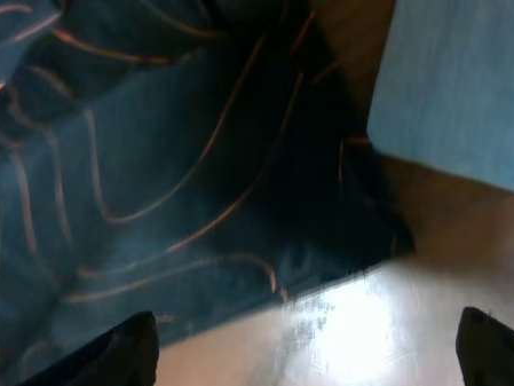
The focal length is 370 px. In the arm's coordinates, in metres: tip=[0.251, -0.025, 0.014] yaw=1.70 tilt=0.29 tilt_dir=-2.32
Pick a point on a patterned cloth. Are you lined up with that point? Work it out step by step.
Patterned cloth: pixel (164, 188)
Where the gripper would land: (320, 295)
Offset right in the image ≈ -0.053 m
Offset up in the image ≈ 0.033 m
Image right, in the arm's axes = (cos(yaw), sin(yaw)) = (cos(1.70), sin(1.70)) = (-0.129, 0.992)
Image up, in the arm's axes = (-sin(yaw), cos(yaw)) = (-0.992, -0.129)
Move = offset right × image right + offset up × image up = -0.053 × (-0.129, 0.992) + 0.033 × (-0.992, -0.129) = (-0.026, -0.057) m
New position = tip + move = (0.251, -0.025) + (-0.026, -0.057) = (0.225, -0.082) m
Distance to move = √((-0.026)² + (-0.057)²) = 0.063 m
Lined up (within 0.02 m)? 0.063 ≥ 0.02, so no
